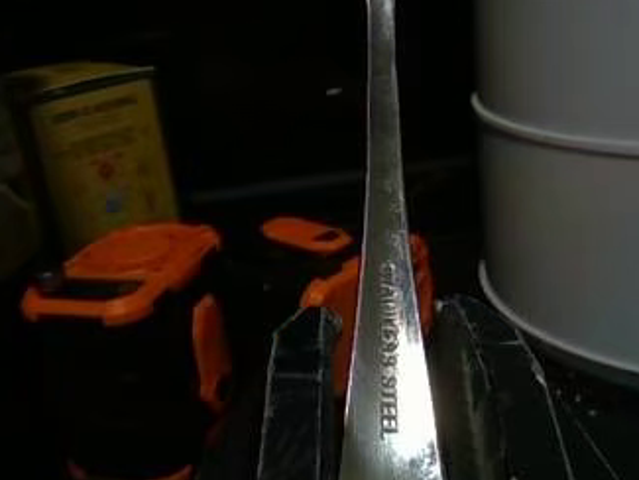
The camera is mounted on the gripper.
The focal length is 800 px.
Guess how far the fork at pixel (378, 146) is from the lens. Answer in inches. 4.8in
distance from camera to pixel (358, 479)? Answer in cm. 7.9cm
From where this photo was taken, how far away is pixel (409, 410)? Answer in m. 0.086m
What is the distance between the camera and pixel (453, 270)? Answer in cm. 46.3cm
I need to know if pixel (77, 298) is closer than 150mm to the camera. No
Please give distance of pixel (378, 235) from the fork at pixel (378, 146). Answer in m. 0.016m
